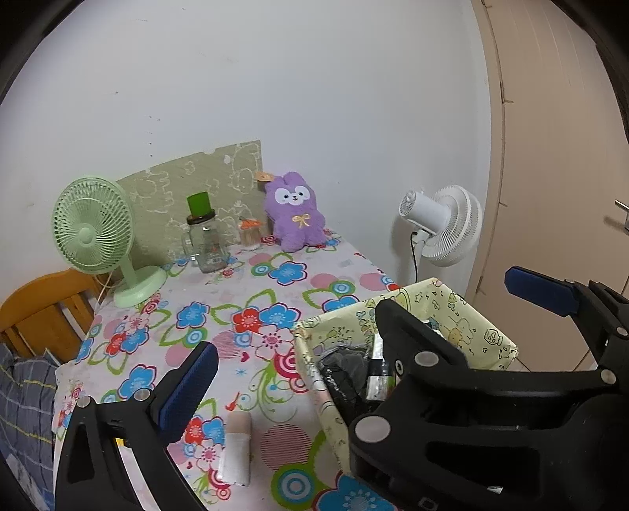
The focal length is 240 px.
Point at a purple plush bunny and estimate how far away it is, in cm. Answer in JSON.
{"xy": [291, 201], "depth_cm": 57.6}
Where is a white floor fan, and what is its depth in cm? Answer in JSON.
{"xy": [446, 220], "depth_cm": 67.5}
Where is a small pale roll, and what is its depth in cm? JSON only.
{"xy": [234, 471], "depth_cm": 17.4}
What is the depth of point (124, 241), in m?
0.374
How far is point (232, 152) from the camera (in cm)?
55.3
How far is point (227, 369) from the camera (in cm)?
30.8
